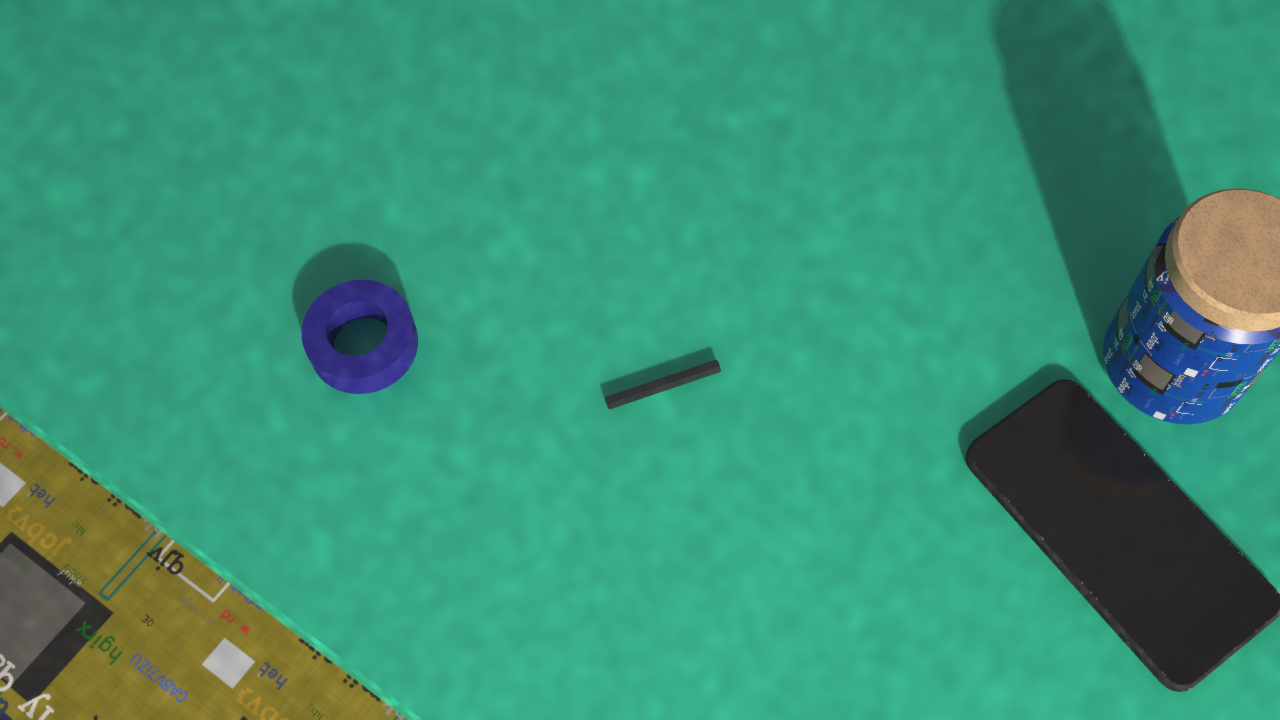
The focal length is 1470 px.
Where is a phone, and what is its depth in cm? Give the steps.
Location: (1123, 534)
Edges: (1016, 410), (1234, 653)
Size in pixels = sqrt((1234 - 1016)^2 + (653 - 410)^2) = 326 px
Actual size: about 15.3 cm
Distance from the camera = focal length * actual size / size in pixels = 1470 * 15.3 / 326 = 69.0 cm
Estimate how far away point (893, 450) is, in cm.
74.3
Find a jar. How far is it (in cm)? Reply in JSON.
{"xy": [1201, 310], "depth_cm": 65.6}
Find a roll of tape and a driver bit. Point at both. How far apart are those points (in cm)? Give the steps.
Roll of tape: at (347, 310), depth: about 77.2 cm
Driver bit: at (662, 384), depth: about 75.5 cm
Offset in the image plane: about 17.0 cm
Depth offset = 77.2 - 75.5 = 1.7 cm
Distance = sqrt(offset in the image plane^2 + depth offset^2) = sqrt(17.0^2 + 1.7^2) = 17.1 cm
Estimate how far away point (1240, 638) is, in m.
0.689
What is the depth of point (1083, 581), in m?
0.703
